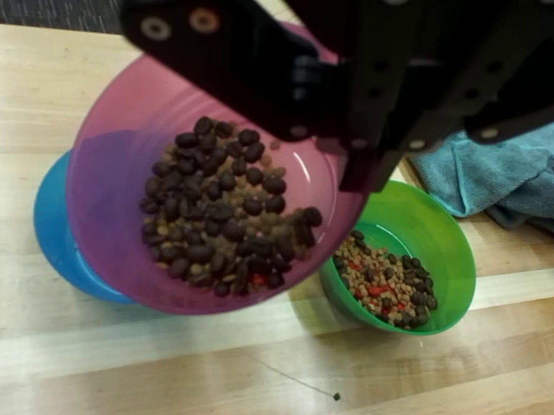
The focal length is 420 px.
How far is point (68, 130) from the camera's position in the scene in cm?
34.0

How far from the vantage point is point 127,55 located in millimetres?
393

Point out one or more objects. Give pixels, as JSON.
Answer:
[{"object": "towel", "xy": [536, 184]}]

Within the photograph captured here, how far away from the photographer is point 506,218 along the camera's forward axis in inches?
17.48

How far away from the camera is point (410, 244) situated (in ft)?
1.258

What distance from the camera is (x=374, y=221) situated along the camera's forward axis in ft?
1.268
